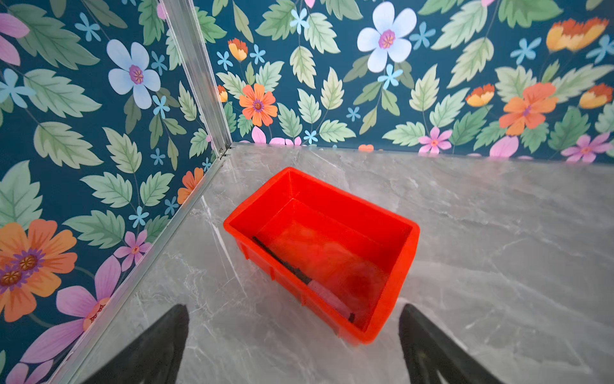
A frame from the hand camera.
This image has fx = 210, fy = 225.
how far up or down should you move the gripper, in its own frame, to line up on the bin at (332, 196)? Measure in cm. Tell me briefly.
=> You'd move 5.0 cm down.
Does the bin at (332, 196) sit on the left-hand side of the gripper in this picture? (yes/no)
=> no
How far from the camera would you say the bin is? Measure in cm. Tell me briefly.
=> Depth: 29.4 cm.
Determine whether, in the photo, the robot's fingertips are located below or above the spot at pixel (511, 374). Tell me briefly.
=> The robot's fingertips appear above the spot at pixel (511, 374) in the photo.
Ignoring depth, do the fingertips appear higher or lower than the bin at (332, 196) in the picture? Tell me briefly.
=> The fingertips are lower in the picture.
